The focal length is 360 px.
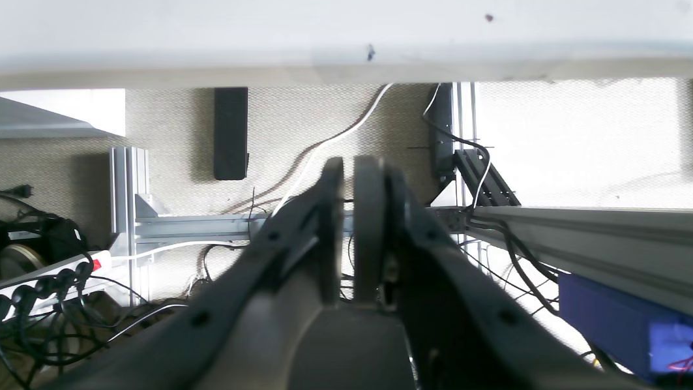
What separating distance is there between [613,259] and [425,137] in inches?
24.39

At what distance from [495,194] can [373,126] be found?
36.3cm

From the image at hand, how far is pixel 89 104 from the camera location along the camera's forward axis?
32.21 inches

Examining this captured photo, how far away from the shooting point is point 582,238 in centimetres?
30.0

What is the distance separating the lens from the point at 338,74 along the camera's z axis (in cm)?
11.6

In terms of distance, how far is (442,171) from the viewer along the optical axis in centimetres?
80.2

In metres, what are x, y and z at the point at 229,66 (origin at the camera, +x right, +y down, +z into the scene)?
(-0.037, -0.041, 0.115)

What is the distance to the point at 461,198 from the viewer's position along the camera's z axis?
31.72 inches

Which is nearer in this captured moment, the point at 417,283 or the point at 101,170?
the point at 417,283

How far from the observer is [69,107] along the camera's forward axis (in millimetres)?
775

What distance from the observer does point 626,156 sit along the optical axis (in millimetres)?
848

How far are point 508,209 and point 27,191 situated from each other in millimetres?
1160

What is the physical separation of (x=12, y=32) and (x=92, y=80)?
2.8cm

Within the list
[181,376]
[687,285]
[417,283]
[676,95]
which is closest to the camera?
[181,376]

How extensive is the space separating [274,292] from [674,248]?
249 millimetres

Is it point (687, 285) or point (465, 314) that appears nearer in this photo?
point (465, 314)

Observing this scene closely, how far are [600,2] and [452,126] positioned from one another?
711 millimetres

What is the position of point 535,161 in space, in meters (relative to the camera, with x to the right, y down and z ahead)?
(0.470, -0.083, 0.865)

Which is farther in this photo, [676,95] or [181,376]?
[676,95]

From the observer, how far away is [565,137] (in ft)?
2.814

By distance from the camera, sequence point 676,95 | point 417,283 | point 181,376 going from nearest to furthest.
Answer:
point 181,376
point 417,283
point 676,95

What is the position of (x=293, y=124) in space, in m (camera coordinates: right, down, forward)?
(-0.131, -0.174, 0.884)

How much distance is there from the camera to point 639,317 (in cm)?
21.9
